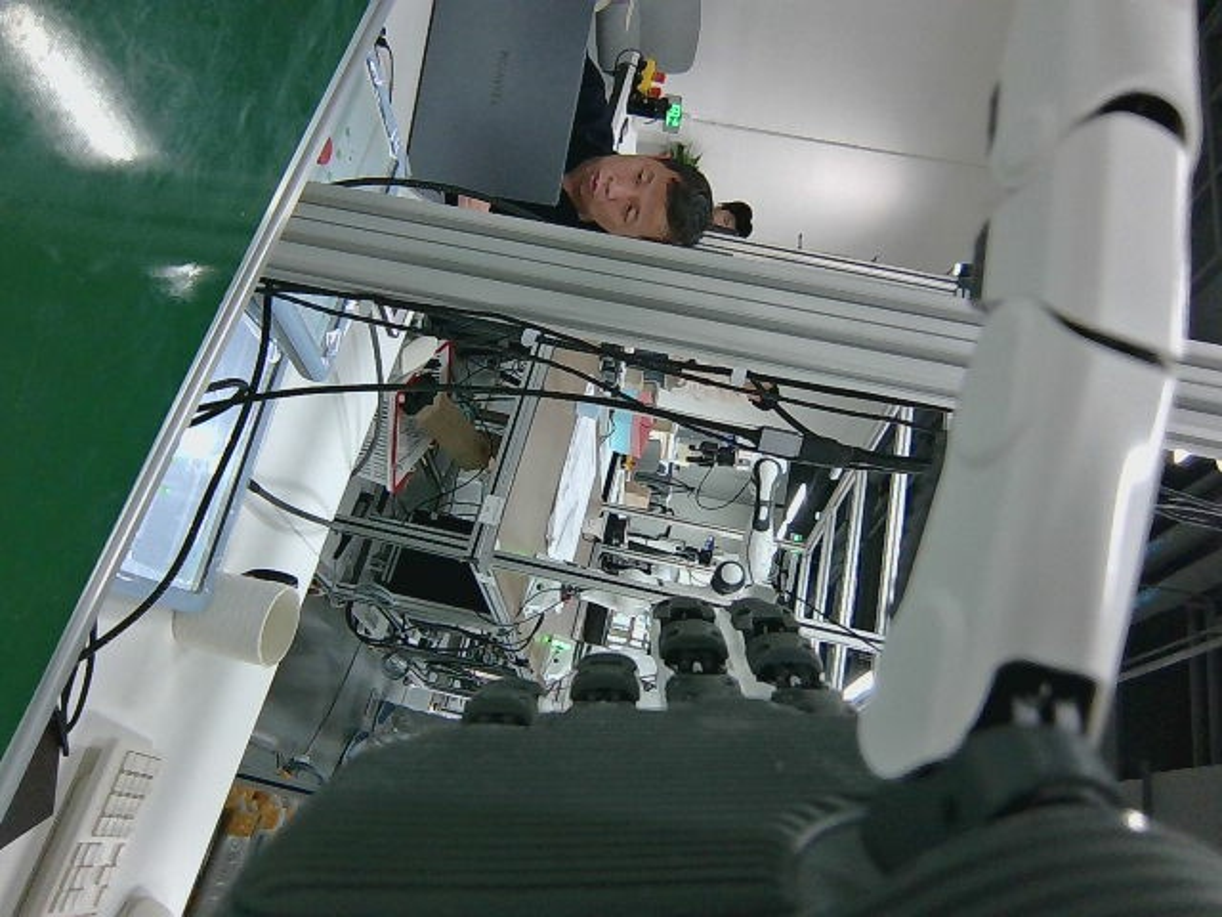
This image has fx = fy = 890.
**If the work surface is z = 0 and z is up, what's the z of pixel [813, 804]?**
It's 19.8 centimetres up.

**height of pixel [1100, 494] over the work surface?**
Its height is 21.4 centimetres.

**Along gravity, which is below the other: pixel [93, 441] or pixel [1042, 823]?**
It's pixel [93, 441].

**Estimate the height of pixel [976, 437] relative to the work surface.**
Its height is 20.5 centimetres.

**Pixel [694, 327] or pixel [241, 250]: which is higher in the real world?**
Pixel [694, 327] is higher.

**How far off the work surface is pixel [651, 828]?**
It's 18.2 centimetres up.

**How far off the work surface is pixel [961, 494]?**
It's 20.5 centimetres up.

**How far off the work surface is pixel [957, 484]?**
It's 20.5 centimetres up.

